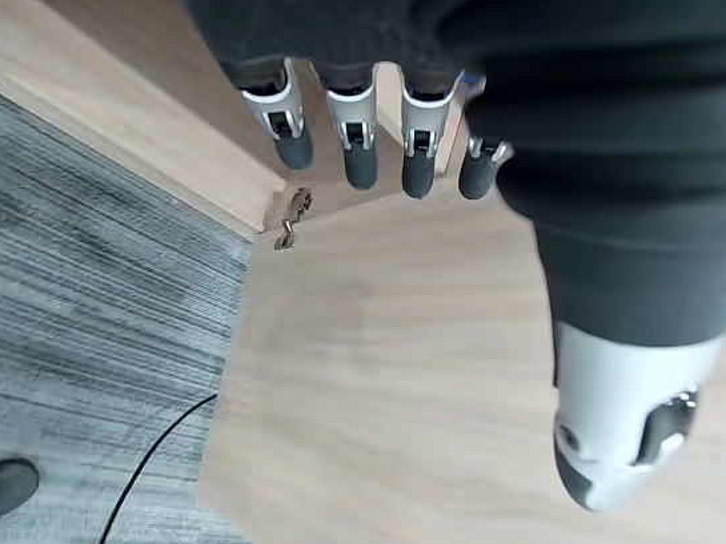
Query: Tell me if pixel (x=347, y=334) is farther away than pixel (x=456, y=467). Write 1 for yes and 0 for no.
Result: 1
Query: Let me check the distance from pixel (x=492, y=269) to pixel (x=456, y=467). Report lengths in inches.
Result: 6.9 inches
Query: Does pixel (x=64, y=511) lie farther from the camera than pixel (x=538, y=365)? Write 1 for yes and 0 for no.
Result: 1
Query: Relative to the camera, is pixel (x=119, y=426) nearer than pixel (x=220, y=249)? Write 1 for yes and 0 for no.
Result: 1
